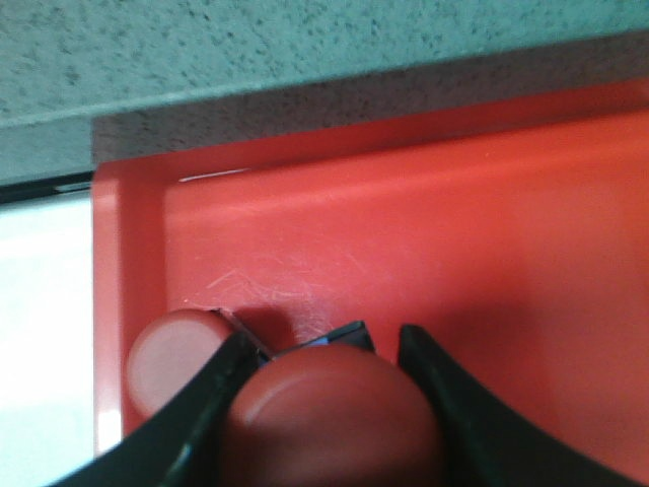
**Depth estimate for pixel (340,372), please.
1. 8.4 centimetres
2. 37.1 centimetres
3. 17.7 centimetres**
1. 8.4 centimetres

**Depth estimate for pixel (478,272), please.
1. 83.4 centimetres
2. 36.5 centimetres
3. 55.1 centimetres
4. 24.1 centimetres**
4. 24.1 centimetres

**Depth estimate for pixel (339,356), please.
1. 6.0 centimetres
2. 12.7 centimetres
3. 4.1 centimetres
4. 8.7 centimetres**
4. 8.7 centimetres

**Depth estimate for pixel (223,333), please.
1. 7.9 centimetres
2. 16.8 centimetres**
2. 16.8 centimetres

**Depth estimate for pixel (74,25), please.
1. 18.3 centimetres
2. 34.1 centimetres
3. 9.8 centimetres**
1. 18.3 centimetres

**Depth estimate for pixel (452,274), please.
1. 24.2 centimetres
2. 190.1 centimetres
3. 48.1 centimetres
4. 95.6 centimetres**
1. 24.2 centimetres

